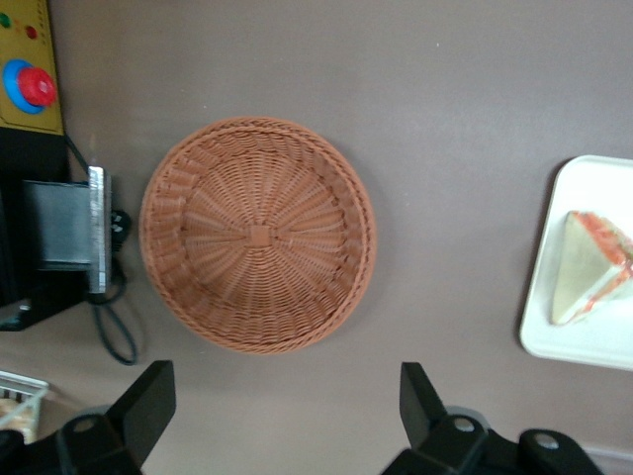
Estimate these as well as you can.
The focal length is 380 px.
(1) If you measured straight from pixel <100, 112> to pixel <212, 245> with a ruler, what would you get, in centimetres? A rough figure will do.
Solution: 23 cm.
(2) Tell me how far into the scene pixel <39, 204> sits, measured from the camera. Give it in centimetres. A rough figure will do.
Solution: 46 cm.
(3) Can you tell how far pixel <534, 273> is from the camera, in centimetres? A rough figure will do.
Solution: 50 cm.
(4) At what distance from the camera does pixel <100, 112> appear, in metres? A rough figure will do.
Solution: 0.51 m.
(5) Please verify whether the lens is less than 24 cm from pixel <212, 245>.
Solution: No.
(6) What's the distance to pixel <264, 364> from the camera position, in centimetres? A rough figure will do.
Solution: 56 cm.
